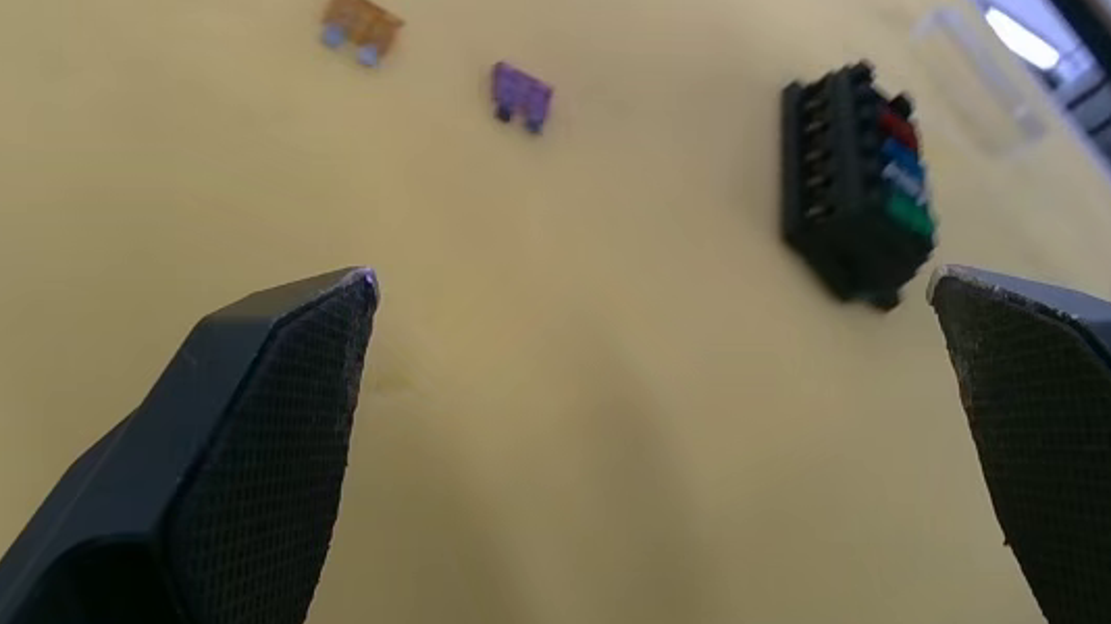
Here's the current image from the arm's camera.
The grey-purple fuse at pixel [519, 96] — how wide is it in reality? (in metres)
0.017
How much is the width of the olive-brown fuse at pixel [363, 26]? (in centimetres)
1.9
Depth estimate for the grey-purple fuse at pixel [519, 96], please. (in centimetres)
22.7
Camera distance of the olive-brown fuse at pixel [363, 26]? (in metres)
0.208
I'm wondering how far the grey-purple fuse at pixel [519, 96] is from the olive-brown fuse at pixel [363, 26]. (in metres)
0.045
